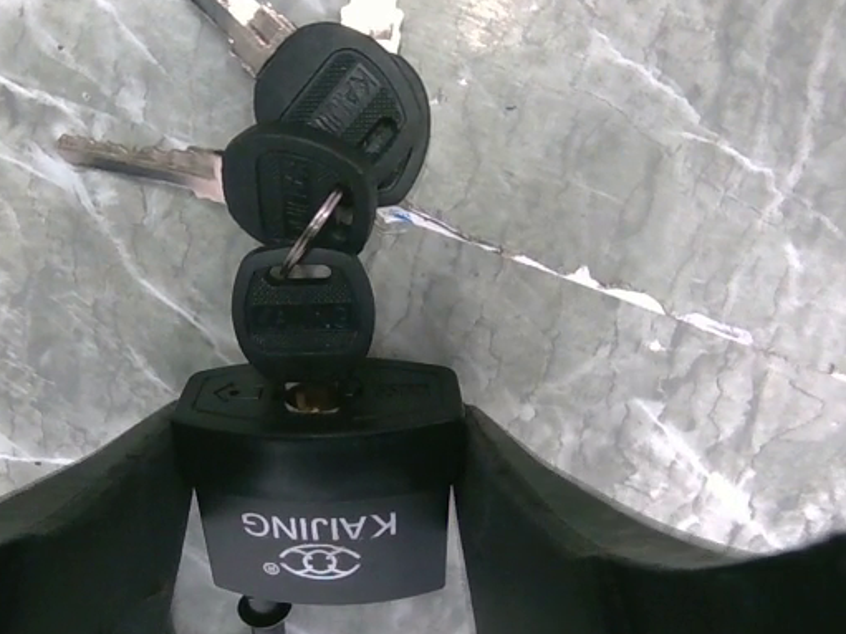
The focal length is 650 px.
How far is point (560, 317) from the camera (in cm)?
14.1
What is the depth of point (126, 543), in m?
0.10
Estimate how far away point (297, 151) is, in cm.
10.8
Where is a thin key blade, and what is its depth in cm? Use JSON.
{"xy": [194, 169], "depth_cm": 11.9}
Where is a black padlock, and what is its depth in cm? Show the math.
Pixel: (323, 492)
Edge pixels: (187, 481), (452, 481)
Apparent span = 452 − 187 = 265 px
True span ≈ 5.3 cm
Distance from the camera = focal length × true span ÷ apparent span = 650 × 5.3 ÷ 265 = 13.0 cm
